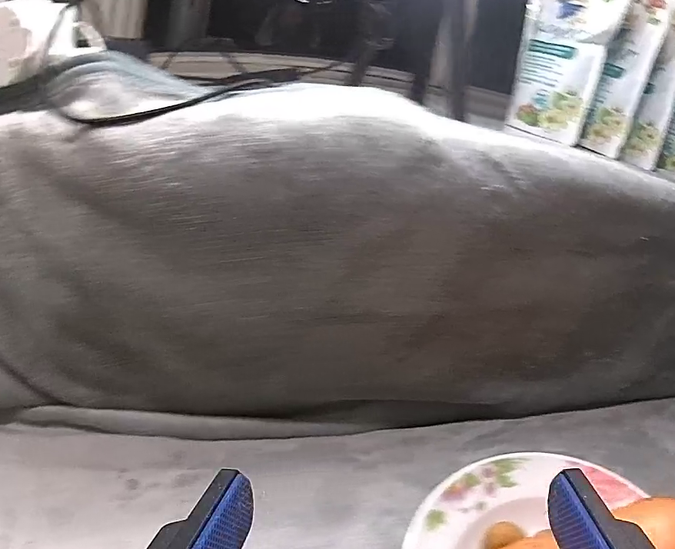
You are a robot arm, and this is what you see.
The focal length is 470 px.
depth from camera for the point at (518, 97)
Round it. 0.46 metres
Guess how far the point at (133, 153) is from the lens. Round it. 0.21 metres
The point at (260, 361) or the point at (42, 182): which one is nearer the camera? the point at (42, 182)
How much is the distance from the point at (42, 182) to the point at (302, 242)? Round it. 0.14 metres
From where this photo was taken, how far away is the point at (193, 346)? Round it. 0.26 metres
